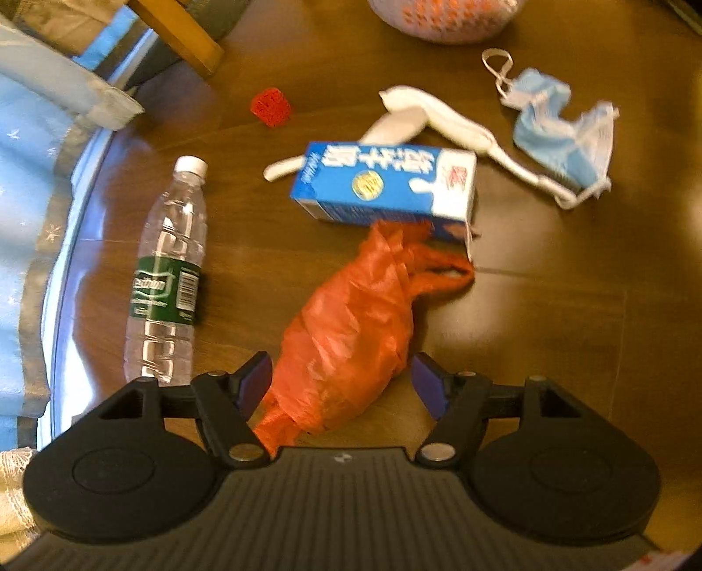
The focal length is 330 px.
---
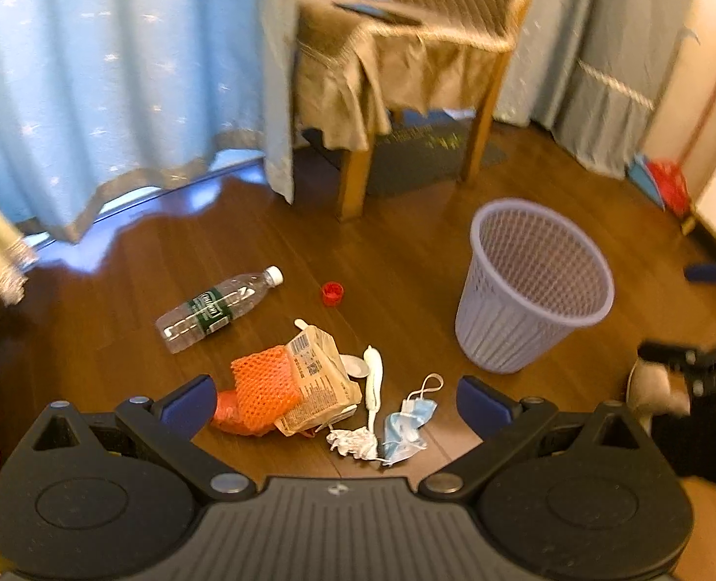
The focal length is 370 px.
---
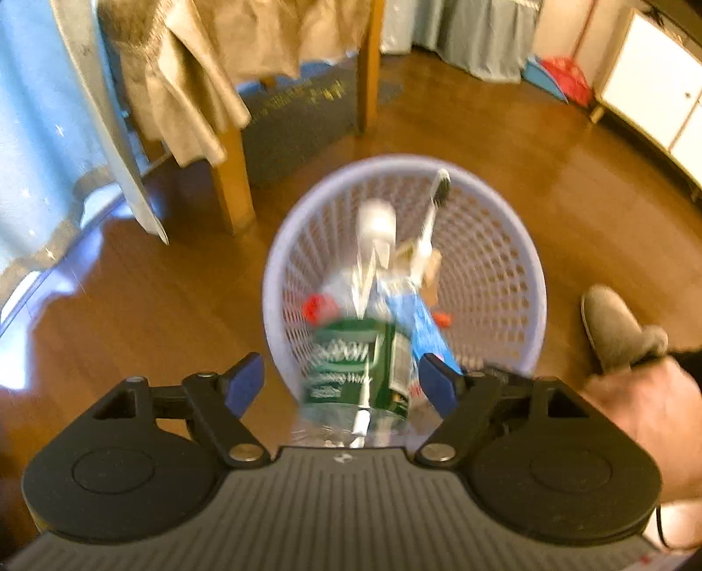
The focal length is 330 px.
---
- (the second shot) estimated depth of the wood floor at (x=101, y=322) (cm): 55
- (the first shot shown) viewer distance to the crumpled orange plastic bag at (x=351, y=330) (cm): 17
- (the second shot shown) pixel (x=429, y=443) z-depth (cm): 50
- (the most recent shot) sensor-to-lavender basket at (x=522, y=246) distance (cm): 25
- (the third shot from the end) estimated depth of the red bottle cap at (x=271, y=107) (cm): 29
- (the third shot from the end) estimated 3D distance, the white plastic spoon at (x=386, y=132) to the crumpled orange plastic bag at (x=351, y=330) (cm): 17
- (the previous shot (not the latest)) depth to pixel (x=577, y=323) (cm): 40
